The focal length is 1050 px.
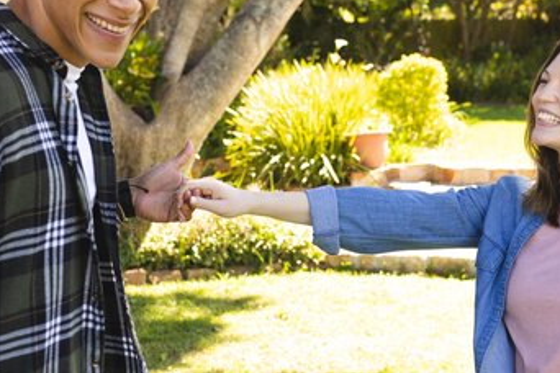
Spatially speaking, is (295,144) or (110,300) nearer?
(110,300)

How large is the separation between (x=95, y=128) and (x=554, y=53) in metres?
1.34

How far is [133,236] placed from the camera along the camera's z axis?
29.2ft

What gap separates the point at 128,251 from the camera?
8.77 meters

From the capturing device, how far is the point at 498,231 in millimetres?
2763

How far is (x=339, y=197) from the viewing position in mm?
2778

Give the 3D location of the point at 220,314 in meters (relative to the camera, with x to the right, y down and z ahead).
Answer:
(-0.43, 0.92, 7.50)

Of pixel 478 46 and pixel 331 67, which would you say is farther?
pixel 478 46

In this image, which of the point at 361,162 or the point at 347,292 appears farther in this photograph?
the point at 361,162

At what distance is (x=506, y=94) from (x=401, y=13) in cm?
345

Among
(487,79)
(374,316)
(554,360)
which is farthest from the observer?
(487,79)

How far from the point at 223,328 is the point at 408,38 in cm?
1965

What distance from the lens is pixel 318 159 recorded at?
36.7ft

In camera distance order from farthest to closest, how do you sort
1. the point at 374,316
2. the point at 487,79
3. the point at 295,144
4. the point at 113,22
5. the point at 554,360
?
the point at 487,79
the point at 295,144
the point at 374,316
the point at 554,360
the point at 113,22

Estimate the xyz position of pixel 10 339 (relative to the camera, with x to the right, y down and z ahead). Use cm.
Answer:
(-44, 25, 172)

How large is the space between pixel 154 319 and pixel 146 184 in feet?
15.9

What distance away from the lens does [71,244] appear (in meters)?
1.84

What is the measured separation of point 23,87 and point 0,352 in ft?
1.43

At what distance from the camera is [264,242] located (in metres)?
9.10

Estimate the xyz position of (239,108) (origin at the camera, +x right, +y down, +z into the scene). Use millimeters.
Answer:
(-456, -886, 12014)

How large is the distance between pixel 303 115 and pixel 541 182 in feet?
28.0

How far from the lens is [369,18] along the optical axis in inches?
1000

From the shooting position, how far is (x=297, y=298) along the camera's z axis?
26.3 feet
